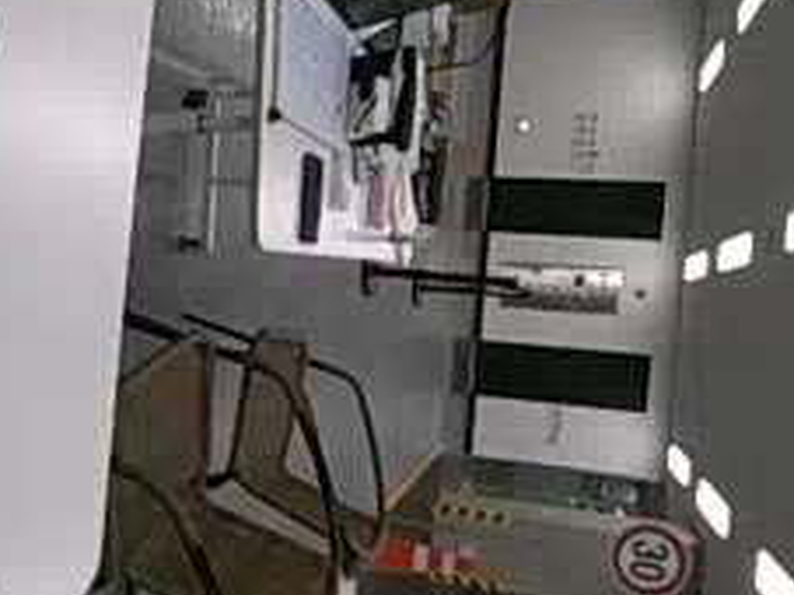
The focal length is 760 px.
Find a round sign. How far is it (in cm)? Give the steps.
Position in the image: (648, 554)
Edges: (613, 563), (690, 563)
Span in the image = 690 - 613 = 77 px
True span: about 42.7 cm
Distance from the camera = focal length * true span / span in the image = 760 * 42.7 / 77 = 421.5 cm
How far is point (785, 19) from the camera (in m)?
5.91
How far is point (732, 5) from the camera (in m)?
7.99
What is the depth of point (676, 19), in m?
9.15
